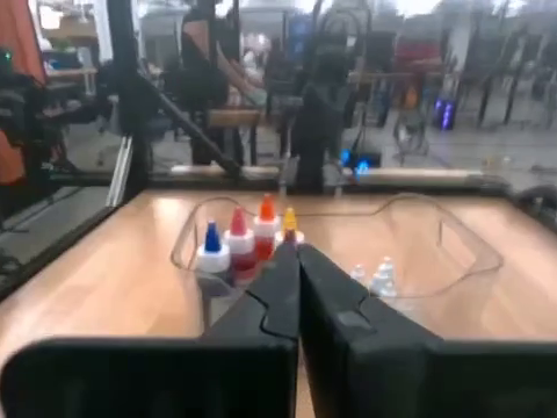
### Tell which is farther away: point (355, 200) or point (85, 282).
Farther: point (355, 200)

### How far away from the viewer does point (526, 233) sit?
Estimated at 59.4 centimetres.

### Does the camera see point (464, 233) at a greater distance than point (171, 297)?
yes

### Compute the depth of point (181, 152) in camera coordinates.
I'd say 78.9 centimetres.

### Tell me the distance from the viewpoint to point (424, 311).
I'd estimate 40.3 centimetres.

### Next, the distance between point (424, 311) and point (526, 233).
Estimated: 30.5 centimetres.

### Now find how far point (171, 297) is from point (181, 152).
~43.7 centimetres

